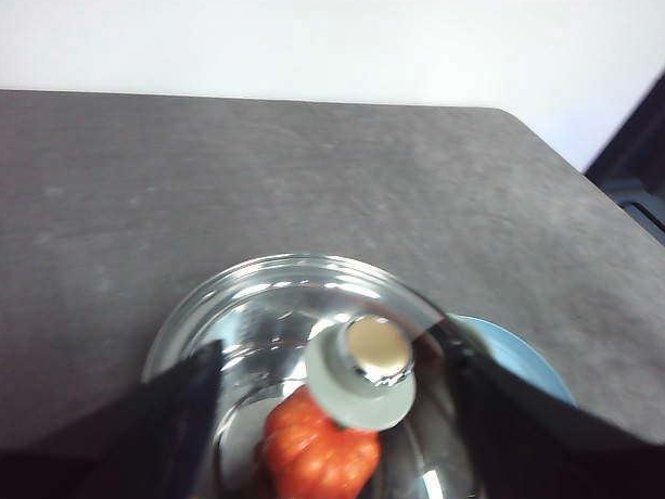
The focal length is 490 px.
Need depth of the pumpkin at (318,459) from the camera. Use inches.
12.2 inches.
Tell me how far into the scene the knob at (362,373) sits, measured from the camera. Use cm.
25.8 centimetres.
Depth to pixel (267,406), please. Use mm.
417 millimetres.
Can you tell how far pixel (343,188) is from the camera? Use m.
0.716 metres.
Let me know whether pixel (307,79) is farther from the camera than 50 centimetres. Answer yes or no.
Yes.
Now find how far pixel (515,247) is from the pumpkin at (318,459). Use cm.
54.0 centimetres.
